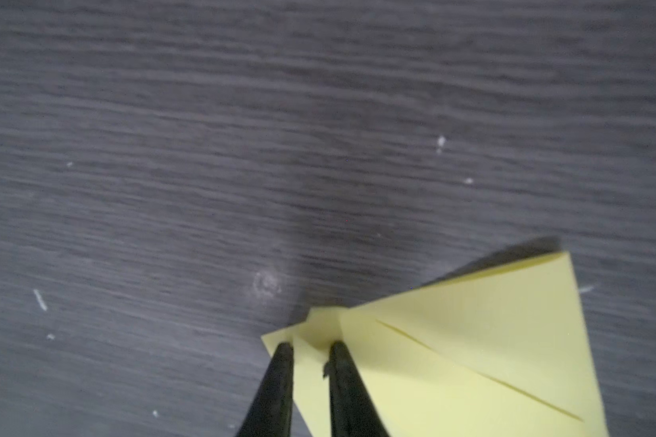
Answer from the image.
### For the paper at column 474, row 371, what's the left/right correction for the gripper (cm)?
right by 5.7 centimeters

